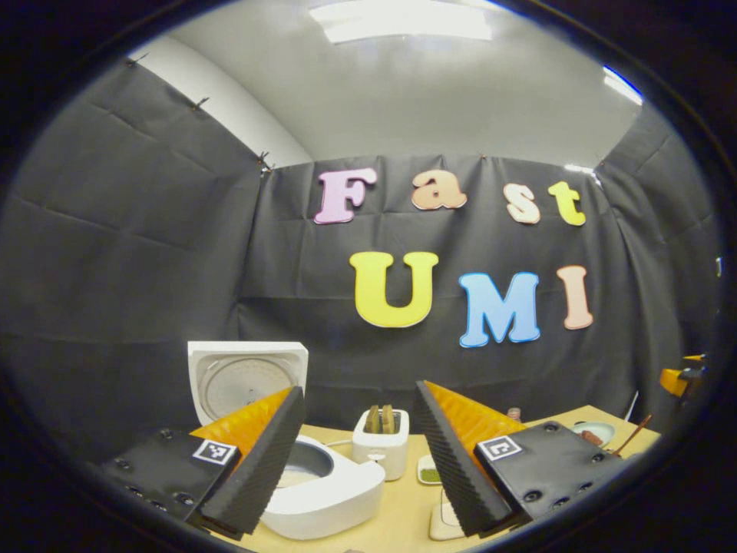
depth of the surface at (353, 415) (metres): 0.85
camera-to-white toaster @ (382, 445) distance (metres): 0.43
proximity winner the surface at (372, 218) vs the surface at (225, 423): surface at (225, 423)
